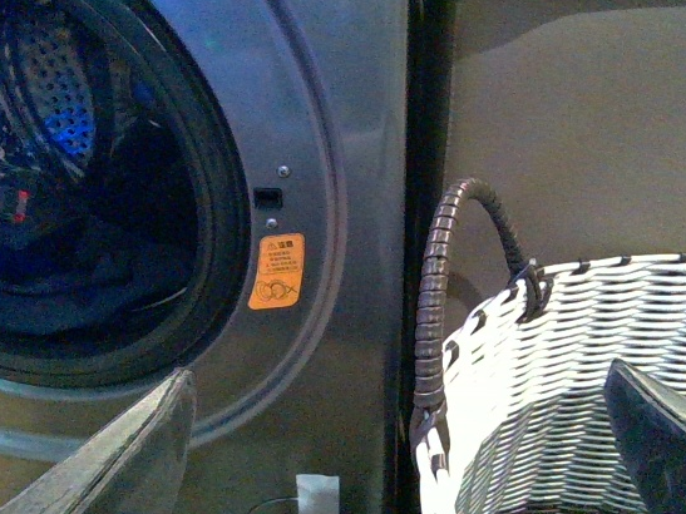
How far into the scene is the dark handle at (440,271), counting from the camera?
=> 20.5 cm
Which sits closer to the camera, the machine at (346,108) or the white-and-dark woven basket at (598,357), in this frame?
=> the machine
Does the camera see the orange-yellow sticker at (277,271) at a greater distance than pixel (465,330)?
=> yes
Pixel (632,360) is further than pixel (271,62) by how much?
=> 9.7 cm
Camera-wise, pixel (366,295) or pixel (174,88), which is closer?
=> pixel (174,88)
distance from camera to pixel (217,186)?
=> 32.8 cm
Taking depth into account, what's the distance between the dark handle at (440,271) and the orange-yellow sticker at (277,271)?
=> 17.4 cm
